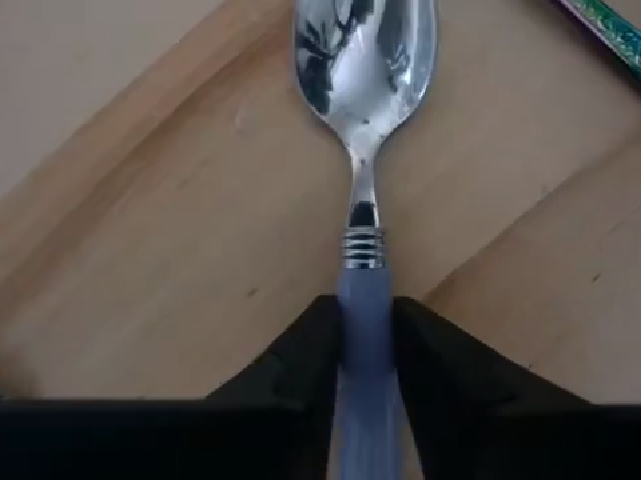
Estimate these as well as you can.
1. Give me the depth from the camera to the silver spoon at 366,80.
About 10.2 cm
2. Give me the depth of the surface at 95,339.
About 11.5 cm
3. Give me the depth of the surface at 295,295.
About 11.3 cm
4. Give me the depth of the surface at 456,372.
About 6.6 cm
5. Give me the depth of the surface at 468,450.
About 6.2 cm
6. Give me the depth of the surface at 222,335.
About 11.4 cm
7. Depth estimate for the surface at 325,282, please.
About 11.2 cm
